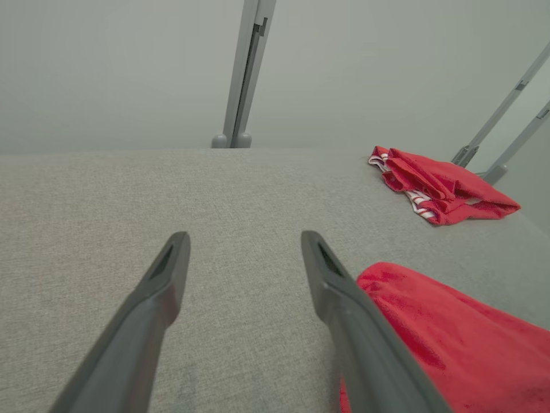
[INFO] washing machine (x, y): Not in view
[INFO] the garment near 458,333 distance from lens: 8 inches
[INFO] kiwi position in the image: No kiwi visible
